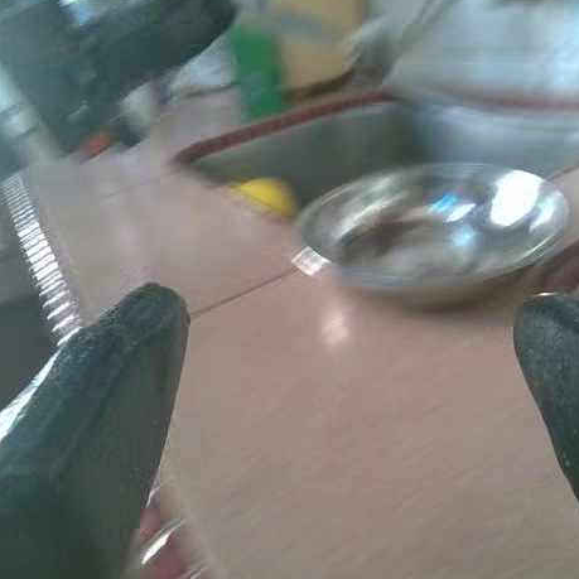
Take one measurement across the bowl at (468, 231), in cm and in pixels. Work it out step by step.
Physical span ≈ 14.1 cm
Opposite edges: (306, 245), (565, 224)
Span in the image = √((565 − 306)² + (245 − 224)²) = 260 px
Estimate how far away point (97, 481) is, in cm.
6.0
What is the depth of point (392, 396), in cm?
20.5
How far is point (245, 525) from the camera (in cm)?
16.8
